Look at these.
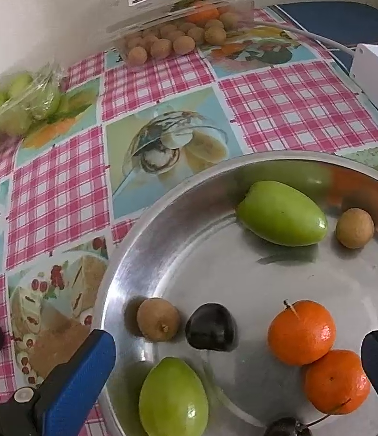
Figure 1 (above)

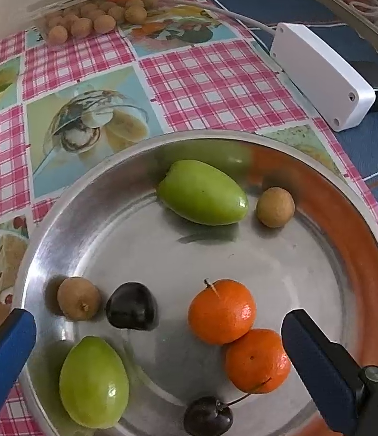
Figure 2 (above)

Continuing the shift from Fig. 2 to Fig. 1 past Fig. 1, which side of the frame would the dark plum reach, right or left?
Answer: right
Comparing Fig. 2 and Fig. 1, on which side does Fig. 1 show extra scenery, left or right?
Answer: left
